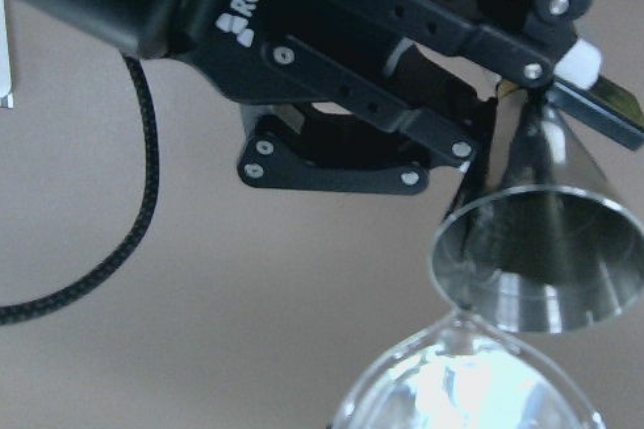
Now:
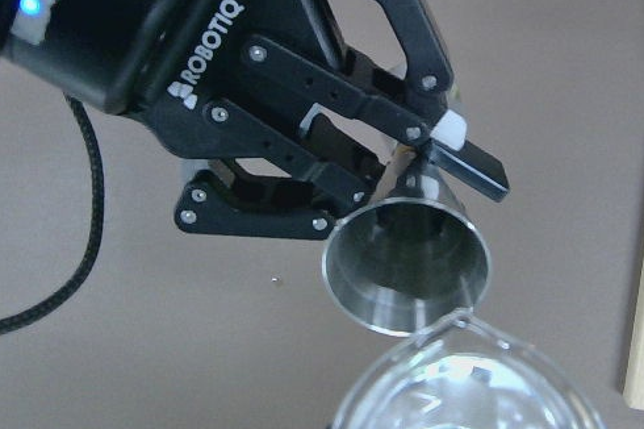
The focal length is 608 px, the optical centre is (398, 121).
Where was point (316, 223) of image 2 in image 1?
[405, 176]
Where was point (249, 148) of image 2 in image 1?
[321, 93]
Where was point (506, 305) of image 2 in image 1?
hidden
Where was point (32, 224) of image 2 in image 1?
[94, 132]
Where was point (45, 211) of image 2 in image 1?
[105, 119]
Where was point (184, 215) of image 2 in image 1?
[249, 168]
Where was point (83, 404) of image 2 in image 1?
[163, 303]
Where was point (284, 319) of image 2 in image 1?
[355, 226]
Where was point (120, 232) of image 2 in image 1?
[182, 140]
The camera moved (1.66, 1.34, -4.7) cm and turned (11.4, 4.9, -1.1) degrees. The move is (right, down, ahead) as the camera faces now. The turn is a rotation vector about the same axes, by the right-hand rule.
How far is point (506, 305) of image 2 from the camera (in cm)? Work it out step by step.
Same point in image 1: hidden, so can't triangulate
Estimated depth ≈ 47.4 cm
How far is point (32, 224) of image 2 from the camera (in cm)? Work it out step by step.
Same point in image 1: (94, 132)
Lens distortion: small
With the camera's turn undone = (94, 132) rotated by (-11.4, -4.9, 1.1) degrees = (16, 252)
Parallax in y = 252 - 224 = 28 px
Pixels from centre = 252 - 121 = 131 px
Depth = (focal length × move down - pixels from centre × move ahead) / parallax = (608 × 1.34 - 131 × (-4.7)) / 28 = (814.72 - (-615.7)) / 28 = 1430.42 / 28 = 51.1 cm
